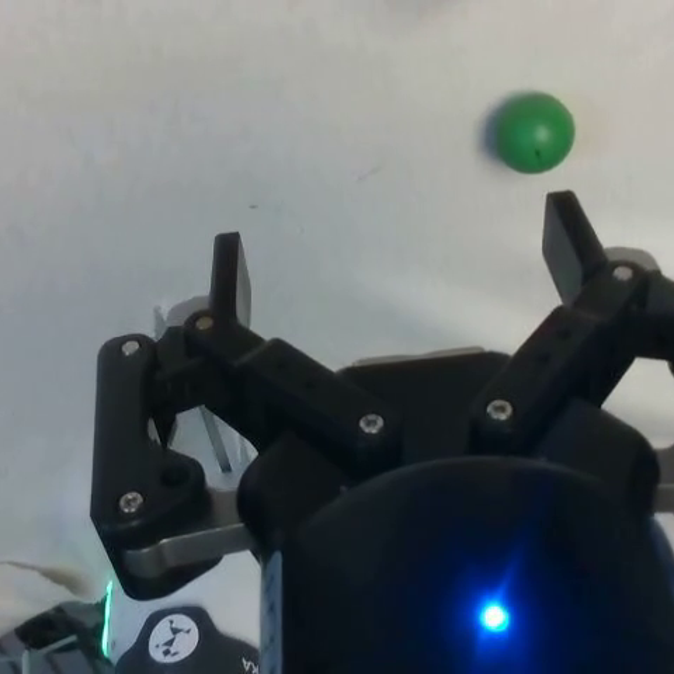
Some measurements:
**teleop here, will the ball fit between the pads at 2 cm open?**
No

